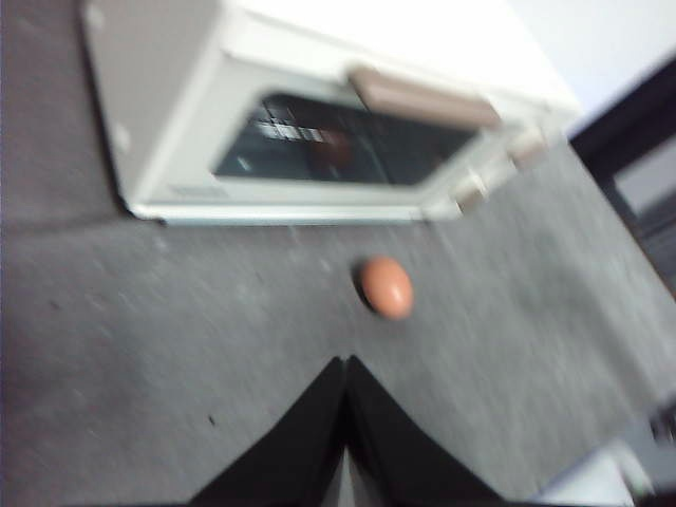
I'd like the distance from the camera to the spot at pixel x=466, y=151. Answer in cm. It's 43.6 cm away.
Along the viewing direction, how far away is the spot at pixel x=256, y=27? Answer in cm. 23.2 cm or so.
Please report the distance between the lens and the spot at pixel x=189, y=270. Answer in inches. The camera is 14.4 in from the spot at pixel x=189, y=270.
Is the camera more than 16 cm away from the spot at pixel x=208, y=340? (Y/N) Y.
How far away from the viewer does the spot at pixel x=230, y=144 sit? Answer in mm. Roughly 307 mm from the viewpoint.
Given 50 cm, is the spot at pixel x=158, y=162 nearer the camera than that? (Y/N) Y.
